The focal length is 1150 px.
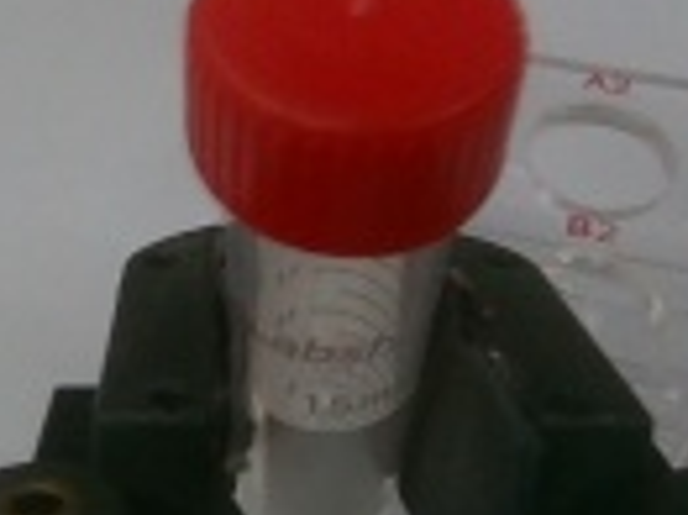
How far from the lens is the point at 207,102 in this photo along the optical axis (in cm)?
6.3

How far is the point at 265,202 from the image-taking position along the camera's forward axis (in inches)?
2.50

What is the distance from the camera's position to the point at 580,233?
0.444ft

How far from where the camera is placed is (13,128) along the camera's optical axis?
9.20 inches

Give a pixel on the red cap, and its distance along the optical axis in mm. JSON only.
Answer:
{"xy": [359, 76], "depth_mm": 59}

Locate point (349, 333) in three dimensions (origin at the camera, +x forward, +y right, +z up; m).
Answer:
(0.076, 0.000, -0.005)

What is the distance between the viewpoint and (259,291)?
7.6cm

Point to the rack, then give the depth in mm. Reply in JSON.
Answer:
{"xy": [648, 176], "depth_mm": 140}

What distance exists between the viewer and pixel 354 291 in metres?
0.072

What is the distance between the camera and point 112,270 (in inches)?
8.38

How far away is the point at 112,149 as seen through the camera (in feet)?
0.760

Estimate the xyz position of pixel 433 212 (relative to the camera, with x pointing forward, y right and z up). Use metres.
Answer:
(0.064, 0.005, 0.002)
